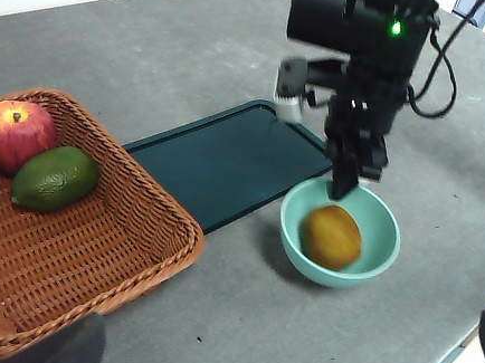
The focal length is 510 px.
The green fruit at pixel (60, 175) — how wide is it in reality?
Just about 54 mm.

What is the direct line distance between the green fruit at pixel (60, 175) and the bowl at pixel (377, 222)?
Around 317 mm.

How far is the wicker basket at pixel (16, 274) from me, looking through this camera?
The depth is 454 mm.

